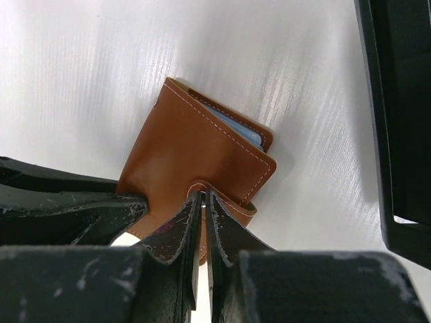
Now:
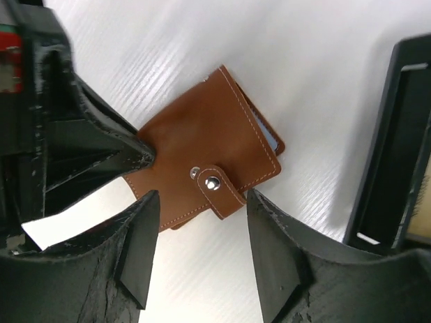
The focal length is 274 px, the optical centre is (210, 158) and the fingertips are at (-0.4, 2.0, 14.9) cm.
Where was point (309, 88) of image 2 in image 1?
[274, 57]
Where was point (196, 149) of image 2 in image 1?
[179, 178]
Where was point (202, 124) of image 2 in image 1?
[173, 149]
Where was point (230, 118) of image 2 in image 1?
[196, 130]
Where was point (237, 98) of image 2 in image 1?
[193, 107]
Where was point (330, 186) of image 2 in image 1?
[346, 160]
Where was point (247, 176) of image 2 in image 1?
[242, 186]
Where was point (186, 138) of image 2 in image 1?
[165, 170]
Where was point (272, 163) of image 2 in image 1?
[262, 161]
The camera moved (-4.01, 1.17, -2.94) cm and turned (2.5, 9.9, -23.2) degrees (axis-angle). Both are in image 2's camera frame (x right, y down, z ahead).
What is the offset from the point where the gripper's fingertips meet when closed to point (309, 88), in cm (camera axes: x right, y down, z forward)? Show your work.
Same point in image 1: (274, 57)
Lens distortion: small
Corrected for the turn = (274, 57) rotated by (-2.5, -9.9, 23.2) degrees = (257, 96)
Parallax in x = 257 − 309 = -52 px
Pixels from centre = 257 − 210 = 47 px
Depth = (focal length × move right − pixels from centre × move ahead) / parallax = (274 × (-4.01) − 47 × (-2.94)) / (-52) = (-1098.74 − (-138.18)) / (-52) = -960.56 / (-52) = 18.5 cm
Right of the camera = (x − centre x) × depth / focal length = (309 − 210) × 18.5 / 274 = 6.7 cm
Down from the camera = (y − centre y) × depth / focal length = (88 − 158) × 18.5 / 274 = -4.7 cm
Offset = (right, down, depth) − fingertips = (6.7, -4.7, 18.5) − (-0.4, 2.0, 14.9) = (7.1, -6.7, 3.6) cm
Would the fingertips close on that exact spot? no
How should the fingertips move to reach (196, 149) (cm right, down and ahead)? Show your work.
Same point in image 1: (179, 178)
Lens distortion: small
Corrected for the turn = (179, 178) rotated by (-2.5, -9.9, 23.2) degrees = (123, 167)
Parallax in x = 123 − 196 = -73 px
Pixels from centre = 123 − 210 = -87 px
Depth = (focal length × move right − pixels from centre × move ahead) / parallax = (274 × (-4.01) − (-87) × (-2.94)) / (-73) = (-1098.74 − 255.78) / (-73) = -1354.52 / (-73) = 18.6 cm
Right of the camera = (x − centre x) × depth / focal length = (196 − 210) × 18.6 / 274 = -1.0 cm
Down from the camera = (y − centre y) × depth / focal length = (149 − 158) × 18.6 / 274 = -0.6 cm
Offset = (right, down, depth) − fingertips = (-1.0, -0.6, 18.6) − (-0.4, 2.0, 14.9) = (-0.6, -2.6, 3.7) cm
Would the fingertips close on that exact spot? no
